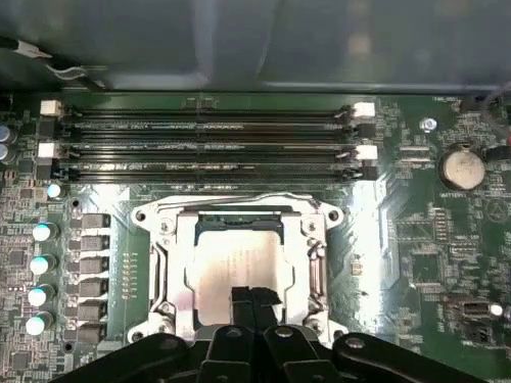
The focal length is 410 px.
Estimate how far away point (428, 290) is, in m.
0.20
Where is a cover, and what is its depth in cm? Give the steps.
Location: (169, 258)
Endpoints: (149, 267), (326, 267)
Size in pixels = 326 − 149 = 177 px
Actual size ≈ 8.3 cm
Depth = focal length × actual size / size in pixels = 410 × 8.3 / 177 = 19.2 cm
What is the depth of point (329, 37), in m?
0.15
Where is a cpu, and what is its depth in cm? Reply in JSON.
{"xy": [228, 262], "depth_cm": 18.7}
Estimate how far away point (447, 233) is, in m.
0.20
